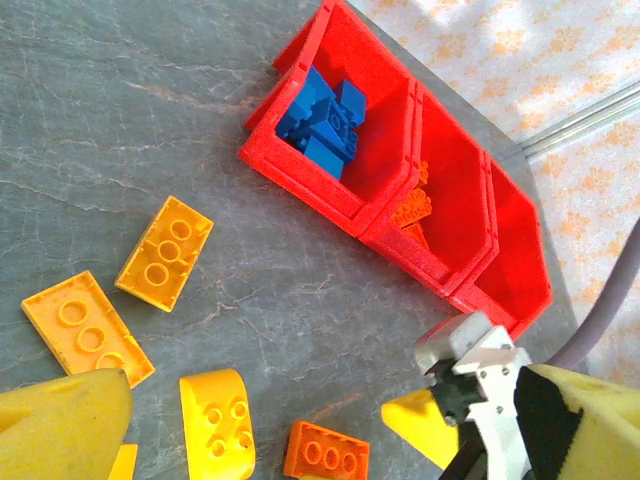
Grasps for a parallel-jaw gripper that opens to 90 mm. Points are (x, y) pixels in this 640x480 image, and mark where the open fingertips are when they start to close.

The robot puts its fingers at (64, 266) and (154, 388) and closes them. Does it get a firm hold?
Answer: Yes

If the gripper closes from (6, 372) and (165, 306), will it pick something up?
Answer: No

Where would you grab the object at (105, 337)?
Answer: [[71, 265], [122, 406]]

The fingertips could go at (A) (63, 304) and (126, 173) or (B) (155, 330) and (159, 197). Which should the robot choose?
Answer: B

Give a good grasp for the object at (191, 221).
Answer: [[116, 235], [198, 281]]

